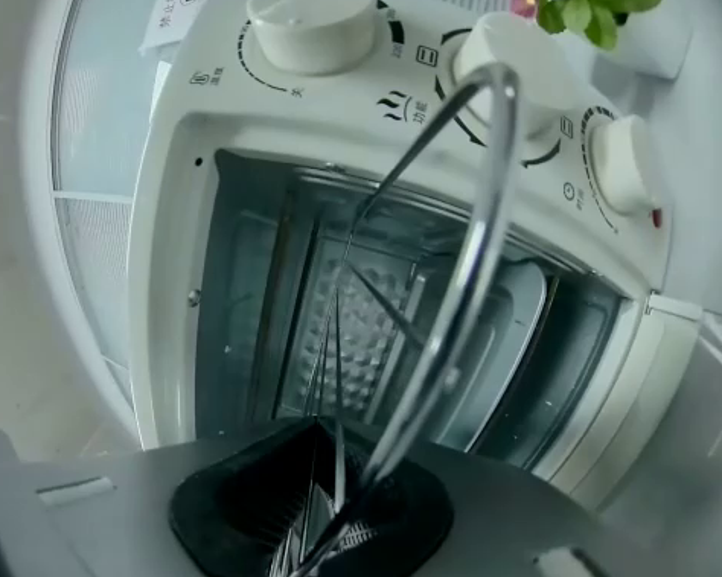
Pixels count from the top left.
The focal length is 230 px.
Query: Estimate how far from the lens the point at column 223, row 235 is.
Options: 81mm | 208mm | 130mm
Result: 81mm
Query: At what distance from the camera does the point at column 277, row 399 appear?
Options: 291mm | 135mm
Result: 291mm
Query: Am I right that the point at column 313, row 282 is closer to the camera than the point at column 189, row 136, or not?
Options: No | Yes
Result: No
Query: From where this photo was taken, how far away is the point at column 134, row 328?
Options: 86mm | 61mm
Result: 61mm
